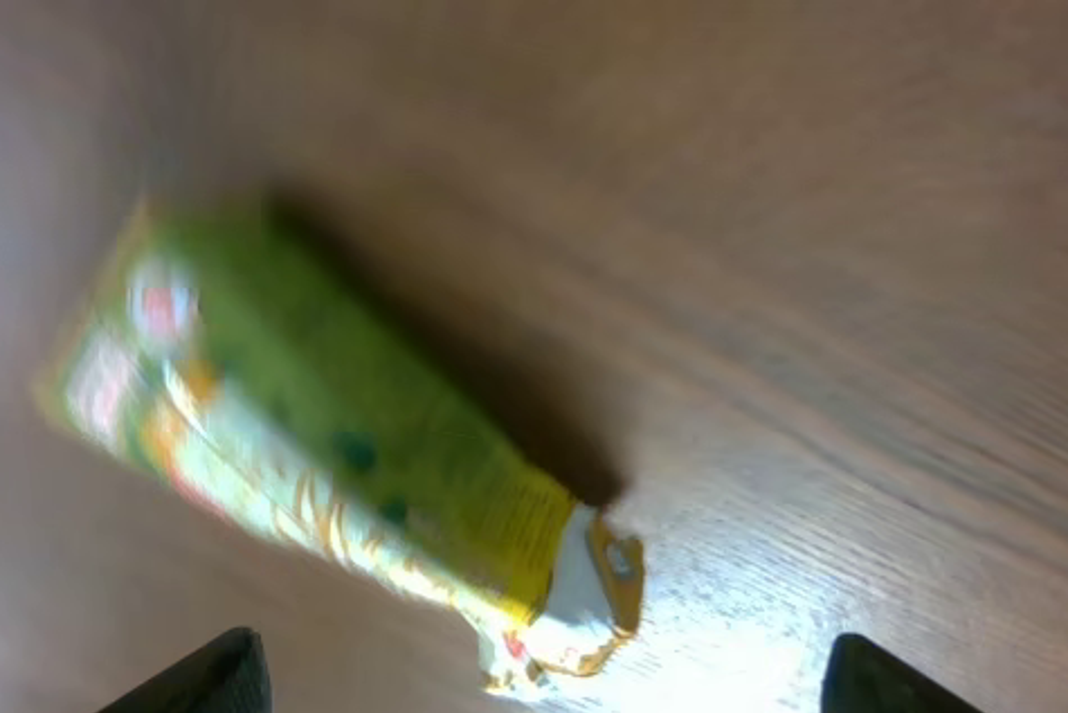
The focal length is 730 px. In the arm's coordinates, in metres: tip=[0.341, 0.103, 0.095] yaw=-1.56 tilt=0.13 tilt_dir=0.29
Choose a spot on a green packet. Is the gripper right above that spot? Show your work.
Green packet: at (237, 374)
Going straight down, the gripper lands at: (558, 418)
Gap right in the image ≈ -0.067 m
Gap up in the image ≈ 0.022 m
Image right, in the arm's axes = (cos(yaw), sin(yaw)) = (cos(-1.56), sin(-1.56)) = (0.011, -1.000)
Image up, in the arm's axes = (-sin(yaw), cos(yaw)) = (1.000, 0.011)
Move = gap right · image right + gap up · image up = -0.067 · (0.011, -1.000) + 0.022 · (1.000, 0.011) = (0.021, 0.067) m
Goal = tip + move = (0.341, 0.103) + (0.021, 0.067) = (0.362, 0.170) m
Length of the move = √(0.021² + 0.067²) = 0.070 m
Lined up (within 0.02 m)? 0.070 ≥ 0.02, so no
